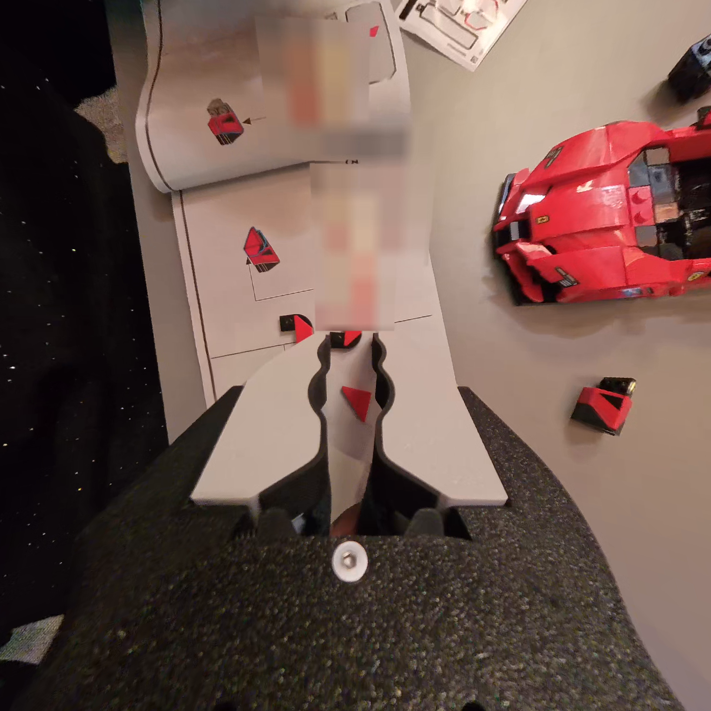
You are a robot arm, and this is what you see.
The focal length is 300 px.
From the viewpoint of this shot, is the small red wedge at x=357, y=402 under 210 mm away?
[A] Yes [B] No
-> A
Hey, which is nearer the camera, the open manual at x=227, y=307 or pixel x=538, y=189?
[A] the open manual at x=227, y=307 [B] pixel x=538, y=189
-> B
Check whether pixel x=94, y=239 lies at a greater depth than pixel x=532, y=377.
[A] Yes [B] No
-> A
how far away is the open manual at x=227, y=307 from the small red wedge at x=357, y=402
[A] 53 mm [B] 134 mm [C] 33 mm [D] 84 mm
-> D
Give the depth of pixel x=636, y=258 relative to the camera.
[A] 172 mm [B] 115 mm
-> B
